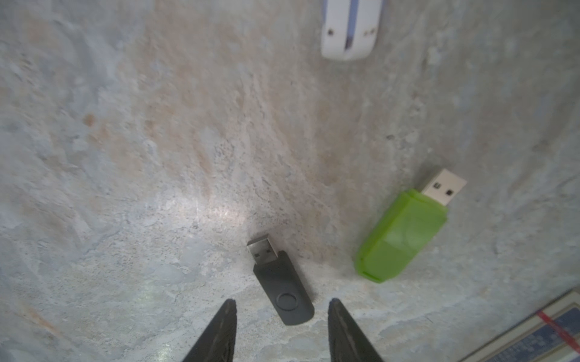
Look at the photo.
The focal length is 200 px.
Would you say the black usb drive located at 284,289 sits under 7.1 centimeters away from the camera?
No
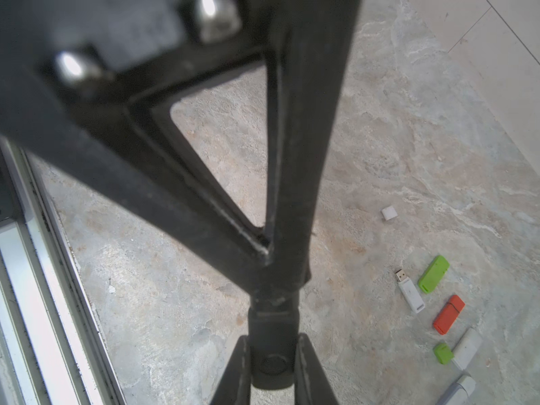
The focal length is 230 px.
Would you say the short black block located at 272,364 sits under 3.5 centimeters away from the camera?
No
